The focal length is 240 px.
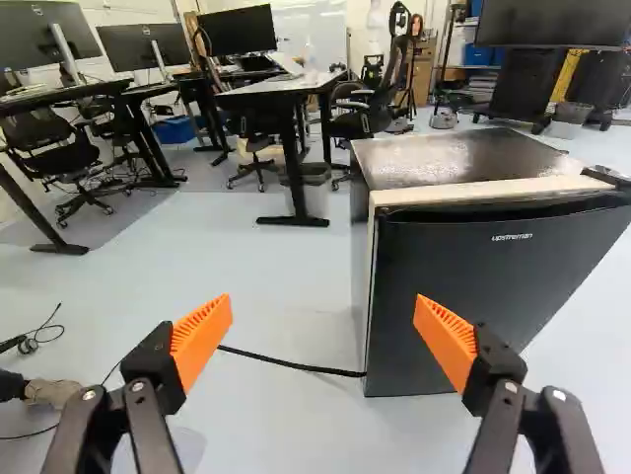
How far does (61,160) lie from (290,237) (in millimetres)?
1918

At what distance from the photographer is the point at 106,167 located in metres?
3.03

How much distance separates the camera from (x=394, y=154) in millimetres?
580

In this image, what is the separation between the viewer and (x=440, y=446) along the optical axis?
2.439 ft

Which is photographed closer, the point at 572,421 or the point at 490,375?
the point at 572,421

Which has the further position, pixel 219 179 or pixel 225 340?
pixel 219 179

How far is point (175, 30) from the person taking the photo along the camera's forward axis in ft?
6.17

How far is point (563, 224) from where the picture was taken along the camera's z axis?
15.58 inches

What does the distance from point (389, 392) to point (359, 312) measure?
321 mm

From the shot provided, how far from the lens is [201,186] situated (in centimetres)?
255.2

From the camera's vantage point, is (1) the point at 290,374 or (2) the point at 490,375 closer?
(2) the point at 490,375

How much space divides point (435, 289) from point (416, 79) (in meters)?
5.25

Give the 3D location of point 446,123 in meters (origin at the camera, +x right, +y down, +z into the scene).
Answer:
(1.761, -1.805, 3.405)

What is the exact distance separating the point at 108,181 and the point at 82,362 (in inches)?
106.25

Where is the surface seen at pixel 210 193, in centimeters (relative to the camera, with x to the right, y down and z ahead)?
(-116.6, -55.8, 239.1)

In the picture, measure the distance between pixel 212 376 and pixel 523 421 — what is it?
1124 mm

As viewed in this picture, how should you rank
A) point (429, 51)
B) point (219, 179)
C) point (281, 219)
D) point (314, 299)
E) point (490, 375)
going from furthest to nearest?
1. point (429, 51)
2. point (219, 179)
3. point (281, 219)
4. point (314, 299)
5. point (490, 375)

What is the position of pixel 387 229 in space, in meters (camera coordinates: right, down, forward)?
(0.105, -0.031, 0.395)

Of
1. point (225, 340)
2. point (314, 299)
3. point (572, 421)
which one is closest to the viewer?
point (572, 421)

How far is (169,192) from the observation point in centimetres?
252.4

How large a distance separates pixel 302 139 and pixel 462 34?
3.37 meters

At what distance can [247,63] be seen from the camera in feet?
6.45

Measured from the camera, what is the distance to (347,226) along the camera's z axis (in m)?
1.74
